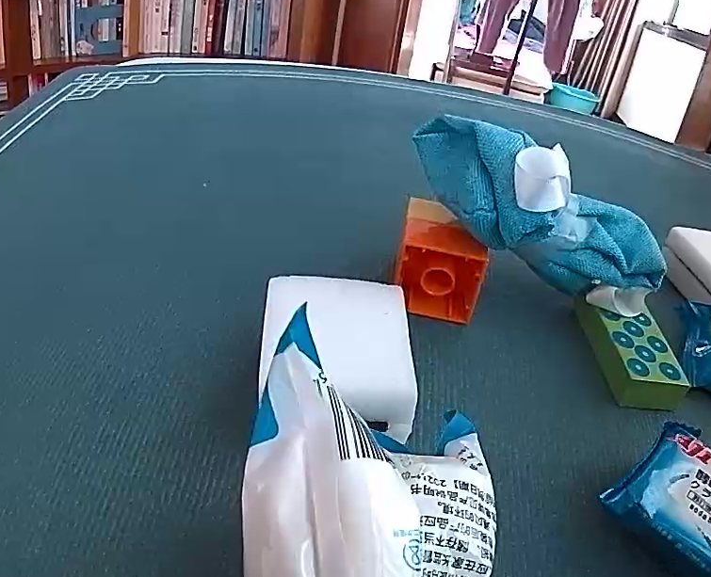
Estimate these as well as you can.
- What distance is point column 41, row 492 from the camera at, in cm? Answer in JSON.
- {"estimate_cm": 14}
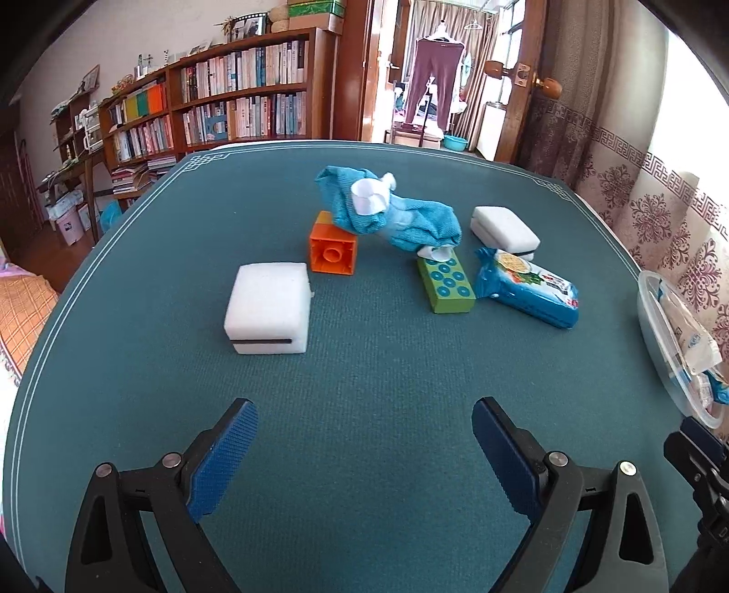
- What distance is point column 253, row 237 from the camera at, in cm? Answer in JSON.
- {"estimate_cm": 23}
